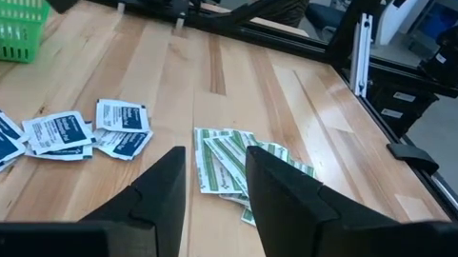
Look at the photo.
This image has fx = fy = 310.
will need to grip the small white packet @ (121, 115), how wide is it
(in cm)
4.9
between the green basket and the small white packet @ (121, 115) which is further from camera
green basket
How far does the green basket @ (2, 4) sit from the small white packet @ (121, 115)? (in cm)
23.0
